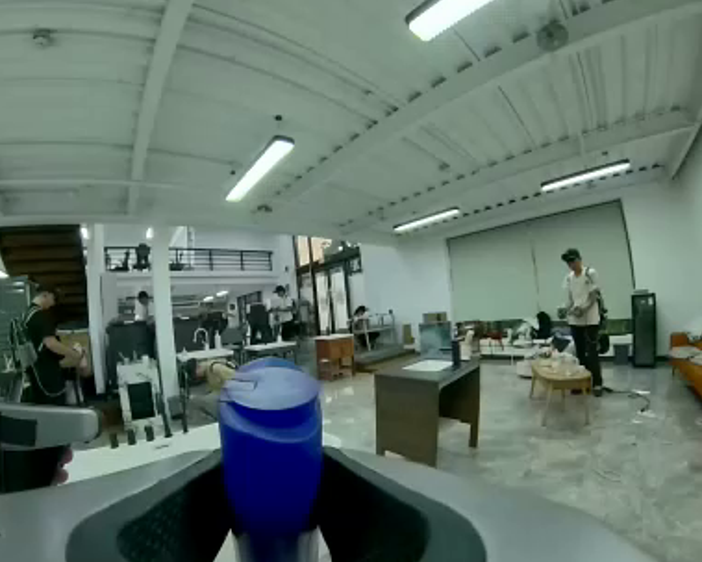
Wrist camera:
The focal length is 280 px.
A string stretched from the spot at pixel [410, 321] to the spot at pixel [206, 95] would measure 16.2 ft.
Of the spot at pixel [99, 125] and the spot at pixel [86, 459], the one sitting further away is the spot at pixel [99, 125].
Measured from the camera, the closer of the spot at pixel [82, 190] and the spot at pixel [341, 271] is the spot at pixel [82, 190].
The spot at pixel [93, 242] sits 8.9 ft from the camera.
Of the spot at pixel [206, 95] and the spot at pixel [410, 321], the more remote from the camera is the spot at pixel [410, 321].
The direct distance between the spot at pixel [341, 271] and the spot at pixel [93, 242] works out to 14.0 ft.
